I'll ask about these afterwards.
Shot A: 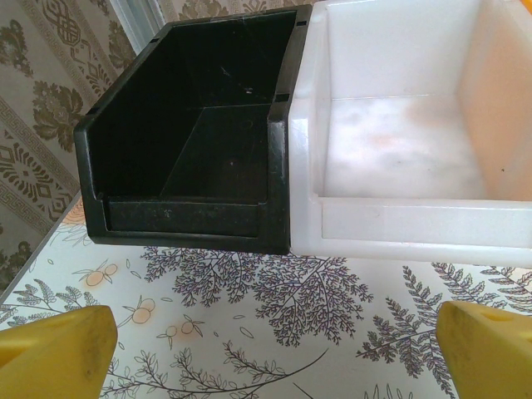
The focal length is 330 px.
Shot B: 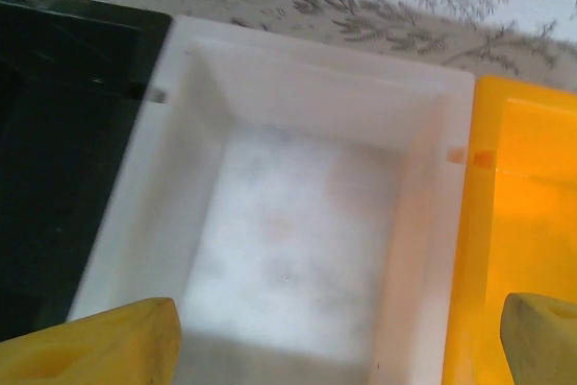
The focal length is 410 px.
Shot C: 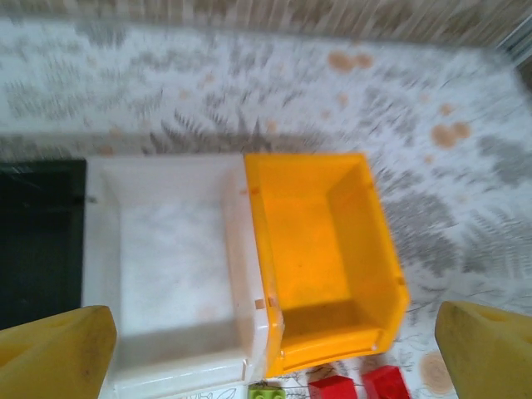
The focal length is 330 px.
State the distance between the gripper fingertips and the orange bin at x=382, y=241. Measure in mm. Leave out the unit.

211

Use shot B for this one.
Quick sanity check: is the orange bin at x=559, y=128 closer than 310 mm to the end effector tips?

Yep.

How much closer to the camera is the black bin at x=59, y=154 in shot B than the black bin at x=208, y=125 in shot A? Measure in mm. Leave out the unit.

72

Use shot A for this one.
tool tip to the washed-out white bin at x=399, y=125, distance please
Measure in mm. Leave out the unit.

206

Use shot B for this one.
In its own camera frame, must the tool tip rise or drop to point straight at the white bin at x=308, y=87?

up

